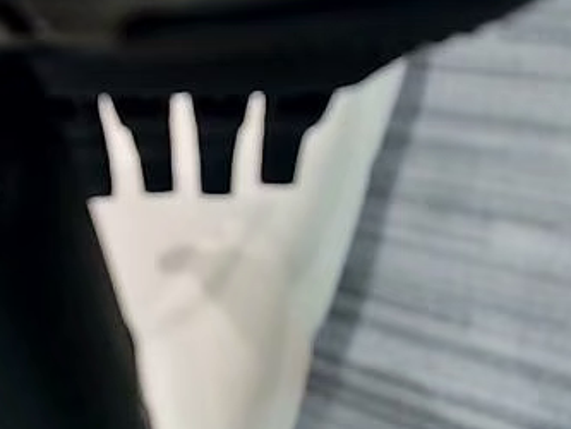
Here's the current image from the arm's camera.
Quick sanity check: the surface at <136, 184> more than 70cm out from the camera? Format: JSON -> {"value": false}
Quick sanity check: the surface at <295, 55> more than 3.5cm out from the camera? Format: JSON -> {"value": true}
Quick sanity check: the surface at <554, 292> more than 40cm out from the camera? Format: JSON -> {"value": true}
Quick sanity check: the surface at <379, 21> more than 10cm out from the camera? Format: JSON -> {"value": false}
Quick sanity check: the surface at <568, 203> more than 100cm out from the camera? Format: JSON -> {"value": false}
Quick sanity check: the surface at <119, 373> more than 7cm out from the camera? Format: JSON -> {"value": true}
